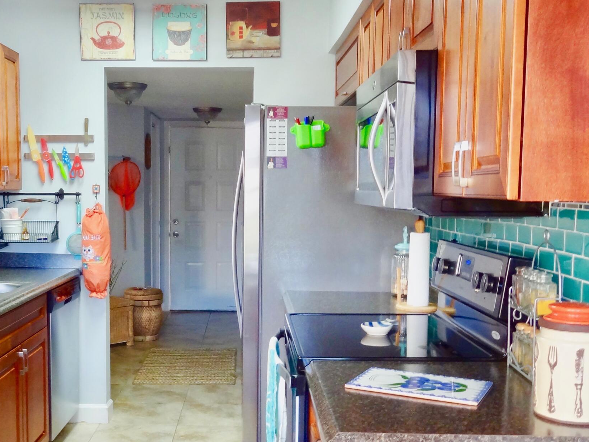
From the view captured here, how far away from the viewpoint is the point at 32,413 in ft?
9.43

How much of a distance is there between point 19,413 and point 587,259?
85.7 inches

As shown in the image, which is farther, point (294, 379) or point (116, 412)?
point (116, 412)

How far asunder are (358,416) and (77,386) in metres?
2.75

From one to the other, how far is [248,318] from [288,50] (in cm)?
154

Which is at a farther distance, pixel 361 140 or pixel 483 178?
pixel 361 140

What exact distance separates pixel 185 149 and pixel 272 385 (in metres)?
4.79

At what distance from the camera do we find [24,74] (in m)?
3.68

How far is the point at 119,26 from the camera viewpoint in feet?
12.1

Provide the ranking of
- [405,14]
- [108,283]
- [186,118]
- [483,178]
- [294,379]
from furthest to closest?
[186,118] > [108,283] > [405,14] > [294,379] > [483,178]

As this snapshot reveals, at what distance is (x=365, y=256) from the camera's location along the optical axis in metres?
3.08

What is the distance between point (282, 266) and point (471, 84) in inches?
63.0

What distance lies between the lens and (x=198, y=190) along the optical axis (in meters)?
6.95

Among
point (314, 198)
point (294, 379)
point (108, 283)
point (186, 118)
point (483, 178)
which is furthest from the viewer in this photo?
point (186, 118)

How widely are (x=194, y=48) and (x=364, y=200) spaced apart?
167 centimetres

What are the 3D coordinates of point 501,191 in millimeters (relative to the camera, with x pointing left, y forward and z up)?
(-394, 1392, 54)

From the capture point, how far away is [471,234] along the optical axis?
2465 mm

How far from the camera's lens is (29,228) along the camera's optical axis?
3.65 meters

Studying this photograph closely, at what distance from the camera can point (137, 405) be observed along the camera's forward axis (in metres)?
4.03

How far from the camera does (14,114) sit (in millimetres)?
3552

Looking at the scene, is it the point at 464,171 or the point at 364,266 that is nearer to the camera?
the point at 464,171

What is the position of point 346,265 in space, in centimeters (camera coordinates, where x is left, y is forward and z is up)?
(-22, 308, -20)

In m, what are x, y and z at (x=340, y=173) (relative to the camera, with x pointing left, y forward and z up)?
(-0.19, 3.08, 0.20)
